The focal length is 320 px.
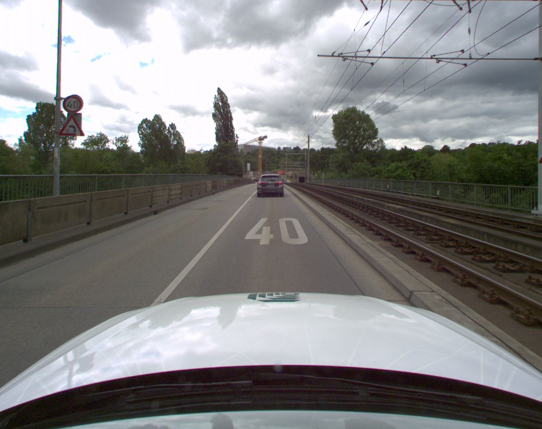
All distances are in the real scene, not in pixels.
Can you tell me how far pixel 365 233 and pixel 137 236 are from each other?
5.60 metres

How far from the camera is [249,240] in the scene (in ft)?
24.1

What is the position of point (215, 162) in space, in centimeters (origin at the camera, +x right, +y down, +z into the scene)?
(-1382, -1284, 7769)

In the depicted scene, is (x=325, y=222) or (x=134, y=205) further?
(x=134, y=205)

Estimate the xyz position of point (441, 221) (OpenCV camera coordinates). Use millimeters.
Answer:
(4964, 181, 9406)

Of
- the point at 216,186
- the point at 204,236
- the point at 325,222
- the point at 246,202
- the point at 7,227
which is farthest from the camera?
the point at 216,186

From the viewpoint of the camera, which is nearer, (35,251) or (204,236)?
(35,251)

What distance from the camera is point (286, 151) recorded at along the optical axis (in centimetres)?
7801

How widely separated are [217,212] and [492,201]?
11.6m

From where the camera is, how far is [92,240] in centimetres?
729

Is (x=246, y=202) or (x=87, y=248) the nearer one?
(x=87, y=248)

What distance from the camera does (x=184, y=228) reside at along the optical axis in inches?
344

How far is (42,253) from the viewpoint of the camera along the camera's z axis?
235 inches

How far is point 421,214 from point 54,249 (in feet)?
33.5

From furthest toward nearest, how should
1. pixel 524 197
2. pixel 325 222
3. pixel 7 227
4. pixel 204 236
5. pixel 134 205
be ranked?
pixel 524 197, pixel 134 205, pixel 325 222, pixel 204 236, pixel 7 227

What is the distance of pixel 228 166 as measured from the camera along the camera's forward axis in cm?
7681

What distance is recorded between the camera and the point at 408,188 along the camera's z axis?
22.2 metres

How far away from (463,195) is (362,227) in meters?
9.67

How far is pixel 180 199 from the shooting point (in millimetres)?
16253

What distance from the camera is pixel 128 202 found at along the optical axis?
10.5 meters

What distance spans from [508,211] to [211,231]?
11.4m

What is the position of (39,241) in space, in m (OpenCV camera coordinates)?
(-4.52, 0.50, 6.28)

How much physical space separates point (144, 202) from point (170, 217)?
1577 millimetres
